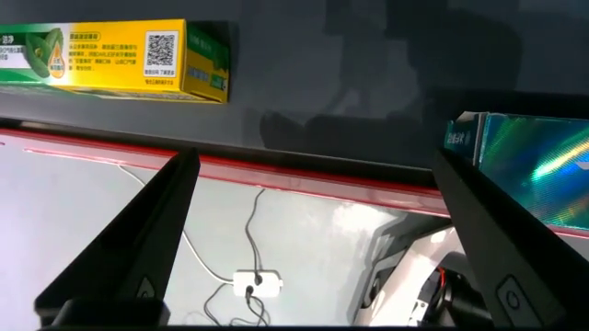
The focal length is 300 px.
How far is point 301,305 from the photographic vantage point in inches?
49.95

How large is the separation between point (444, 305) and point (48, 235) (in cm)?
174.3

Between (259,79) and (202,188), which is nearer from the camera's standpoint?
(259,79)

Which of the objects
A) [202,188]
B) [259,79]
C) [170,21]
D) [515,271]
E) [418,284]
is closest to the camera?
[515,271]

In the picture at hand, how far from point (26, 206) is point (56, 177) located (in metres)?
0.282

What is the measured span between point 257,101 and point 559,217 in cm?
14.9

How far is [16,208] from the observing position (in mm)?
1460

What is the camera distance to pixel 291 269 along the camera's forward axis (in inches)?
48.86

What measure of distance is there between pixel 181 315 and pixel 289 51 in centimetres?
155.2

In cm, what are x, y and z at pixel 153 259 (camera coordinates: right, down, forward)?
(-4.2, 2.6, 9.0)

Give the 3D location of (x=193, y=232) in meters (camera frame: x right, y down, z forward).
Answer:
(-0.438, 0.261, 1.297)

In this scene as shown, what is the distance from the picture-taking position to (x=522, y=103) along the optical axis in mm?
147

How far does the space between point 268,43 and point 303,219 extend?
3.439 feet

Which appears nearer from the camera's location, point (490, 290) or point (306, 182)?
point (490, 290)

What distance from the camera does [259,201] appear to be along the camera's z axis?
3.982ft

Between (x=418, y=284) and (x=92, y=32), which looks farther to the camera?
(x=418, y=284)

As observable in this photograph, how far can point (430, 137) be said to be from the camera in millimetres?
158

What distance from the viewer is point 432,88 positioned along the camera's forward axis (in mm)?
155

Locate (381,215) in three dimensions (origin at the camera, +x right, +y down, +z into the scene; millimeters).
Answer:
(318, 162, 1115)

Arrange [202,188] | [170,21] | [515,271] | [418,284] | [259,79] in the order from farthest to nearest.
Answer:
1. [202,188]
2. [418,284]
3. [259,79]
4. [170,21]
5. [515,271]

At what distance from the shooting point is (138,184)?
4.077 ft

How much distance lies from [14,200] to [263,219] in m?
1.254

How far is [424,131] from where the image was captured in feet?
0.519
